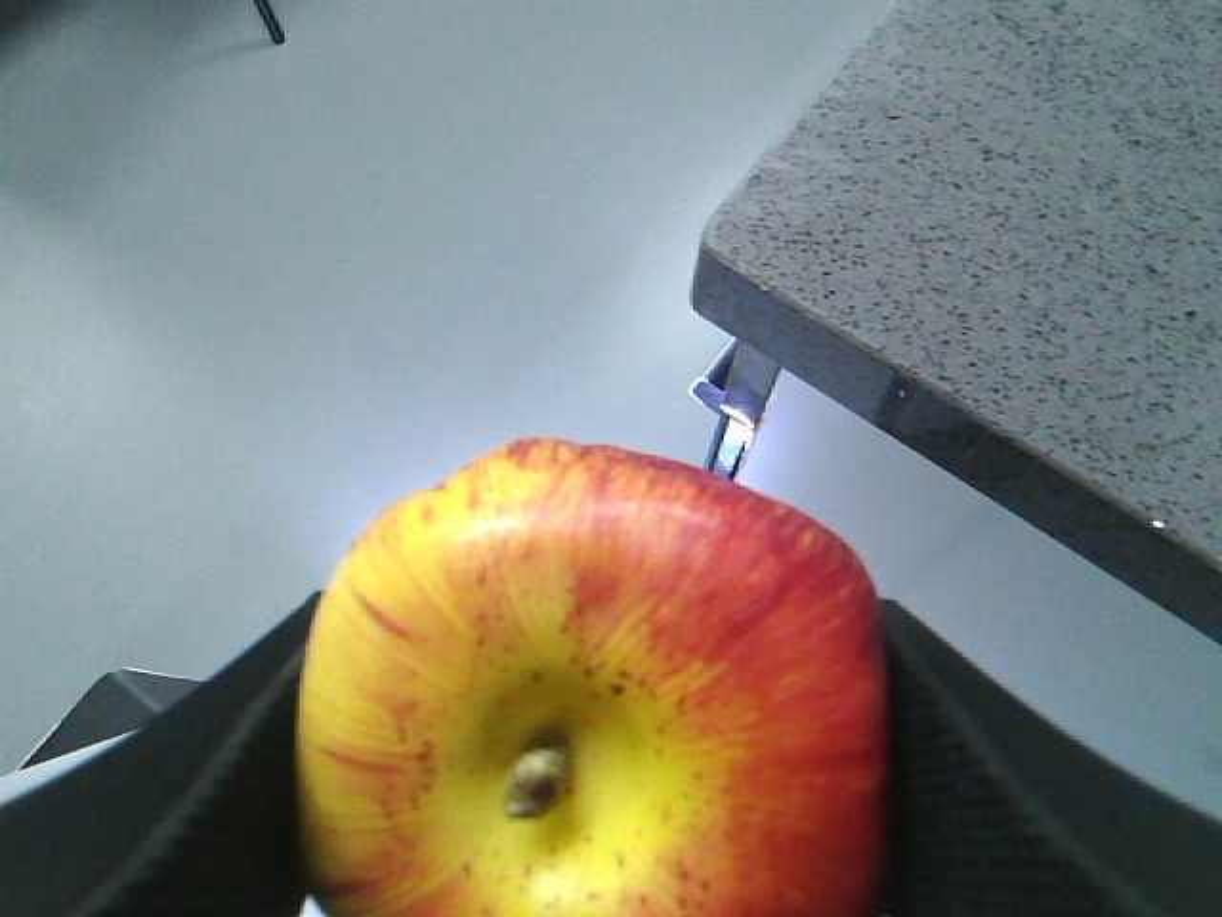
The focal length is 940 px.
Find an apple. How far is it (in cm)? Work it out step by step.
Position in the image: (596, 692)
Endpoints: (302, 678), (884, 678)
Span in pixels = 884 - 302 = 582 px
Real span: about 5.8 cm
Distance = focal length * real span / span in pixels = 940 * 5.8 / 582 = 9.4 cm
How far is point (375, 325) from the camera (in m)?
1.268
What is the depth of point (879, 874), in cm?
9.1
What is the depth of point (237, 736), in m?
0.082
